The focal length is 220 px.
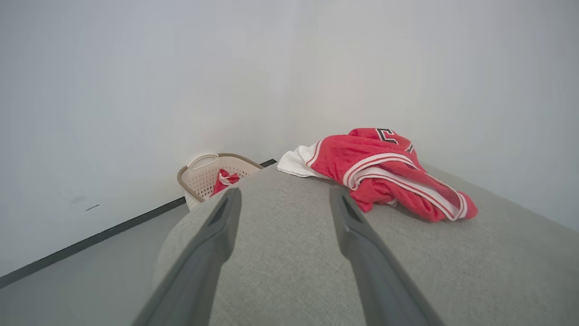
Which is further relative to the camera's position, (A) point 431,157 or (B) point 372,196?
(A) point 431,157

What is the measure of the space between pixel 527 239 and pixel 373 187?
8.51 inches

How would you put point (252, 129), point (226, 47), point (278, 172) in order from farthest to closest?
1. point (252, 129)
2. point (226, 47)
3. point (278, 172)

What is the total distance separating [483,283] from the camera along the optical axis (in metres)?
0.222

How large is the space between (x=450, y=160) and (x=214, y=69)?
0.739 m

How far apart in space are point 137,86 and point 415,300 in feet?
2.264

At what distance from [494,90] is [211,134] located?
2.656ft

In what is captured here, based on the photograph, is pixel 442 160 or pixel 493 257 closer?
pixel 493 257

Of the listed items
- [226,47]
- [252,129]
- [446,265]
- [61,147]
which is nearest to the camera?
[446,265]

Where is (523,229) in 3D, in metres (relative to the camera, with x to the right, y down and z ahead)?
(0.332, 0.102, 0.296)

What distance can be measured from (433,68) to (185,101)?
694 millimetres

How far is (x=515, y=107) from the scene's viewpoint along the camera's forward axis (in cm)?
48.3

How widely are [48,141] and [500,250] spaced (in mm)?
841

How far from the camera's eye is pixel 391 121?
0.675 metres

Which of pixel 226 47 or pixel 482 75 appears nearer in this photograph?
pixel 482 75

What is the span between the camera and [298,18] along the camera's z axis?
2.517 ft

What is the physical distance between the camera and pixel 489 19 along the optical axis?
1.486 ft

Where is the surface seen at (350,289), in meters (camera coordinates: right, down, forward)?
(0.062, 0.131, 0.218)

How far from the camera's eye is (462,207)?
0.284 m

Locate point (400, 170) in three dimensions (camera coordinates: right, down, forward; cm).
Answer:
(14.8, 1.7, 29.2)

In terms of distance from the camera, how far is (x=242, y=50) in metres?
0.721

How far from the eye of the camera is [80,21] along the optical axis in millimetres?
430

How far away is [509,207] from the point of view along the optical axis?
34.1cm
